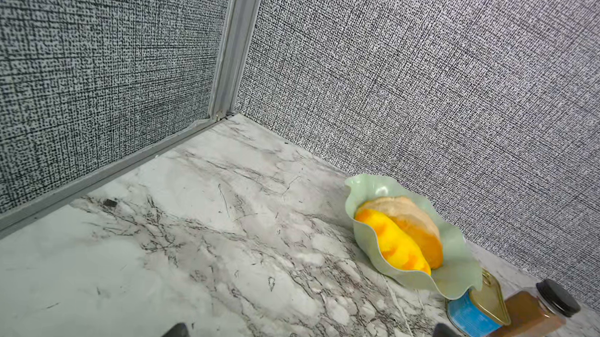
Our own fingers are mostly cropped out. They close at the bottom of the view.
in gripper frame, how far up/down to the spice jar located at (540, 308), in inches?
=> down by 6.5 in
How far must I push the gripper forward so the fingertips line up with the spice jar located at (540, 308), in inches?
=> 5.9 in
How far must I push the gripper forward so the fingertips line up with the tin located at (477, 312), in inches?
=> 6.1 in
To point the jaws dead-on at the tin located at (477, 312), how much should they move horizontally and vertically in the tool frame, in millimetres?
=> right by 221 mm and down by 180 mm
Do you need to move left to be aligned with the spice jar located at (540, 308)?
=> no
